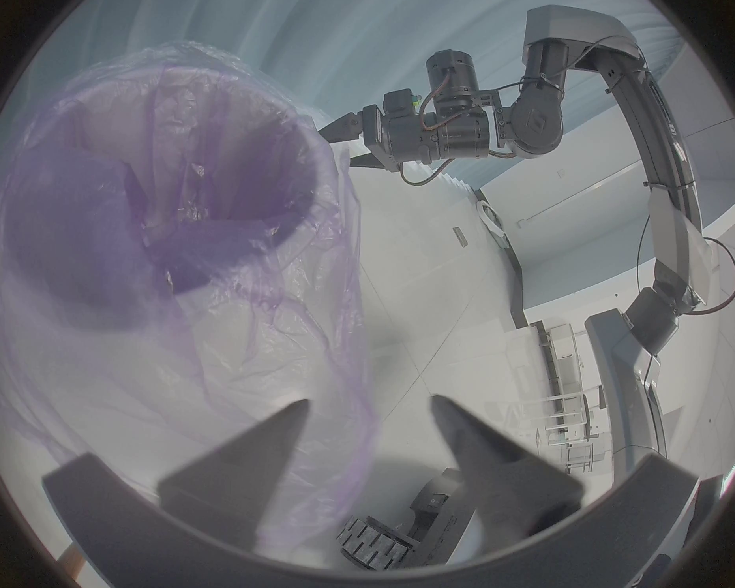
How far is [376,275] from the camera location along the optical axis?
48.6cm

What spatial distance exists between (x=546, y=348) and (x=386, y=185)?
8.287ft

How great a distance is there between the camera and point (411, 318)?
1.707 feet

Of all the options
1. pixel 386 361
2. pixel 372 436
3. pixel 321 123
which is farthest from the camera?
pixel 321 123

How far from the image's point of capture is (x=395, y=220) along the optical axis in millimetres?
632

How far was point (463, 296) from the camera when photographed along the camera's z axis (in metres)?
0.79

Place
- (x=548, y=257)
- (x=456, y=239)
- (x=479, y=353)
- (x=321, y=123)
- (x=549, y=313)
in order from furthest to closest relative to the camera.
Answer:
(x=548, y=257) → (x=549, y=313) → (x=456, y=239) → (x=479, y=353) → (x=321, y=123)

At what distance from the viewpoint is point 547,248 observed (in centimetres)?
170.3

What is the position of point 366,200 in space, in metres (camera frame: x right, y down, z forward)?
(-0.001, -0.278, 0.572)

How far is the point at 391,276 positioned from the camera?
0.53m

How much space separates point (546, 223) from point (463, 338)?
6.500ft

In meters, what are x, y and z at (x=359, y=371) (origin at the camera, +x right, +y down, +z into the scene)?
(-0.015, 0.141, 0.361)

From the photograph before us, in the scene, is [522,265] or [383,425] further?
[522,265]

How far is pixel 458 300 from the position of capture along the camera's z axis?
2.460 ft

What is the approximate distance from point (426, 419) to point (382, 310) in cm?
28.7

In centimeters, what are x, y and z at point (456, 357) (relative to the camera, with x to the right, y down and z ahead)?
(28.4, 20.3, 60.7)

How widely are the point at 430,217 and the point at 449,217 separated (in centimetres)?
25.2

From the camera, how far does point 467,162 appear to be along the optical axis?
125.6 cm

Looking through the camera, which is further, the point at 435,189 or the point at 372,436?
the point at 435,189

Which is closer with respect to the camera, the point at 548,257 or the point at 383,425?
the point at 383,425

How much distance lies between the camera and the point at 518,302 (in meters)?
1.40

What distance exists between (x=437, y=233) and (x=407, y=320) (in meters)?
0.50

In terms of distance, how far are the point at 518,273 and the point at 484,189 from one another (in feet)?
3.27
